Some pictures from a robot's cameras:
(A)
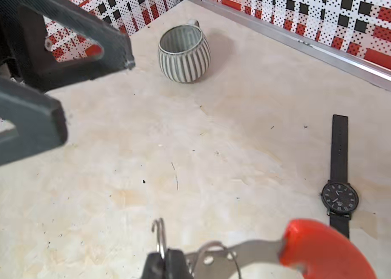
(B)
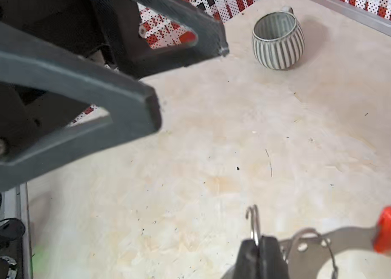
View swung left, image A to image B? yes
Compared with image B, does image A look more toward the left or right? right
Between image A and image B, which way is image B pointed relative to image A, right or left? left
